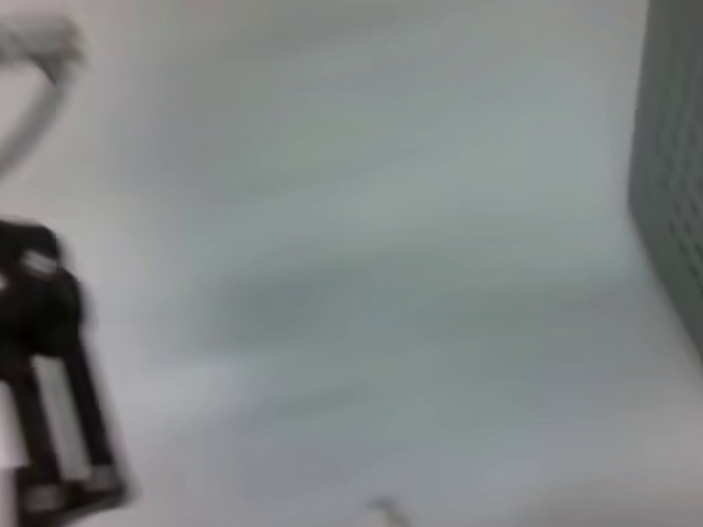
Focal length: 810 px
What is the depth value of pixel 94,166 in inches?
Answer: 15.8 inches.
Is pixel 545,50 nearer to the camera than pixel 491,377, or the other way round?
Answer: Pixel 491,377.
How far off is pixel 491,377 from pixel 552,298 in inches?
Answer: 1.7 inches.
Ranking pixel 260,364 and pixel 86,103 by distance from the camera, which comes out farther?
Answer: Pixel 86,103.
